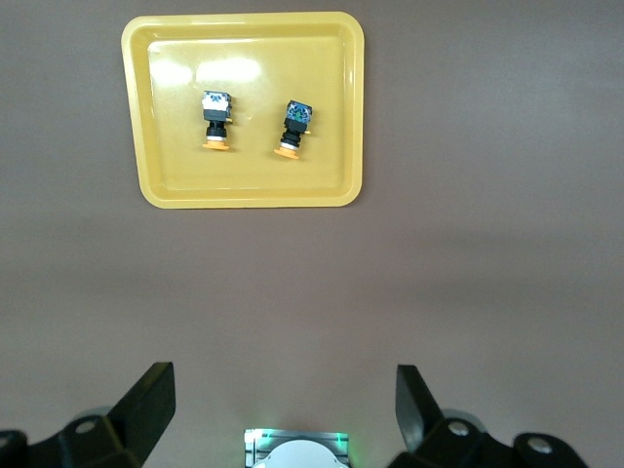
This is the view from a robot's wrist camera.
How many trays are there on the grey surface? There is one tray.
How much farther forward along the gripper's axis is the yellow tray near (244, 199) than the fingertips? 42.2 centimeters.
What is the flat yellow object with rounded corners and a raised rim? It is a tray.
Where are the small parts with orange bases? They are on the yellow tray.
